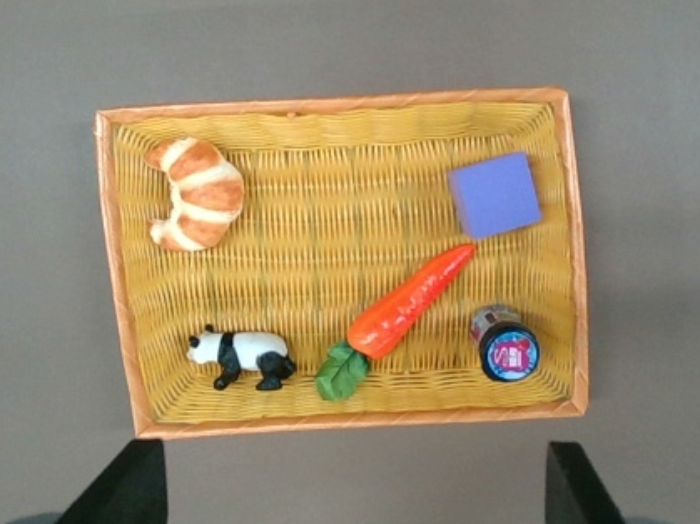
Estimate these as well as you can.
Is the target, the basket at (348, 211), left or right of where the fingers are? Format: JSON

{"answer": "left"}

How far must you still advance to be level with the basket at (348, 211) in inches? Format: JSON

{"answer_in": 17.4}

